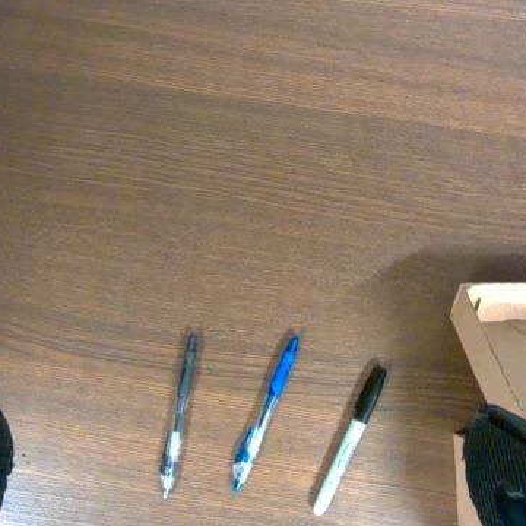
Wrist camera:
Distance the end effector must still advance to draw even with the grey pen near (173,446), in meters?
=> 0.232 m.
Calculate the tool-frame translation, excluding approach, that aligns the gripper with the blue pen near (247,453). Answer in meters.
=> Right: 0.003 m; down: 0.258 m.
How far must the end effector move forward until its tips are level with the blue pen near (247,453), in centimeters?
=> 22.7 cm.
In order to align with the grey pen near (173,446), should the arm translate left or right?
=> Left.
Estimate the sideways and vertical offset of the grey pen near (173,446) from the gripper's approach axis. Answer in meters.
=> Left: 0.062 m; down: 0.255 m.
